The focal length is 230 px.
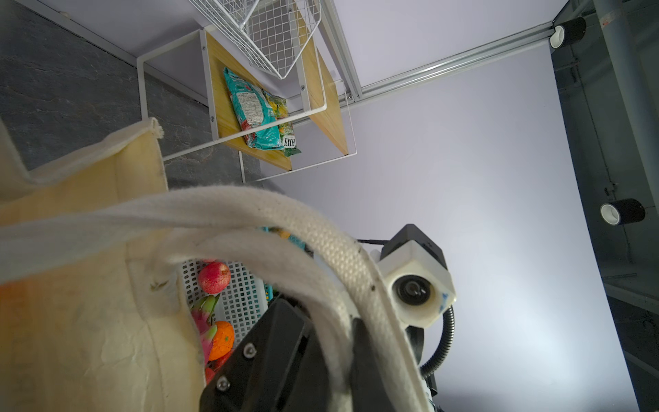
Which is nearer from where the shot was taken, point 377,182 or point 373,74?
point 373,74

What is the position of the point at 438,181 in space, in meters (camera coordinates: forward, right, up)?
(0.744, 0.337, 0.065)

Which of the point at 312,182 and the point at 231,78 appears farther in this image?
the point at 312,182

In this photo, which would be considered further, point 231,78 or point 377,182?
point 377,182

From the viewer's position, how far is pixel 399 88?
76.3 cm

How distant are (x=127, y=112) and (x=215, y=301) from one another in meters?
0.378

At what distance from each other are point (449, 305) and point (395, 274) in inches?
1.31

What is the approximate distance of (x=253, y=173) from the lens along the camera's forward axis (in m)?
0.778

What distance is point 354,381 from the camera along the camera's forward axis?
0.063 meters

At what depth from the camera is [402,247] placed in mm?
130

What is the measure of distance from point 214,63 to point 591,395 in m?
1.222

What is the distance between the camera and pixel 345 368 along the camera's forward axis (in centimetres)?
6.8

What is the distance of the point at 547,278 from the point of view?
67.1 centimetres

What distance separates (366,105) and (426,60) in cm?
21.2

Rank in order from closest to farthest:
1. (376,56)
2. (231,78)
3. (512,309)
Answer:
(231,78) < (376,56) < (512,309)

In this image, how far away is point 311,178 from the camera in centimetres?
85.4

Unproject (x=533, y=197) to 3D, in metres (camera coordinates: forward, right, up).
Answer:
(0.678, 0.588, 0.014)

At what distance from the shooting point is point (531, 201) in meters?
0.680

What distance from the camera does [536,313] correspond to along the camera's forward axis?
679mm

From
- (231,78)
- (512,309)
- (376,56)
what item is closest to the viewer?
(231,78)

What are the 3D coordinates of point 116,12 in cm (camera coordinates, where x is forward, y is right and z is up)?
(38.8, -36.6, 29.9)

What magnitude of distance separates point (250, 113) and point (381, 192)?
1.598 feet

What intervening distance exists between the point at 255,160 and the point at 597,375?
3.853 ft
